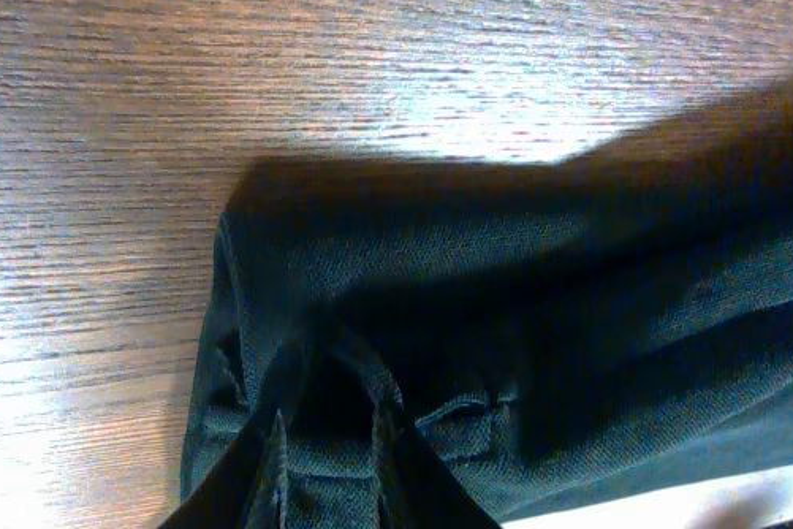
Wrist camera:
[request] Check: the dark fabric at (597, 328) lies to the left of the end effector?
[reply] no
[request] Approach-axis distance from fingertips to the dark fabric at (597, 328), please. Measure in mm.
[reply] 40 mm forward.
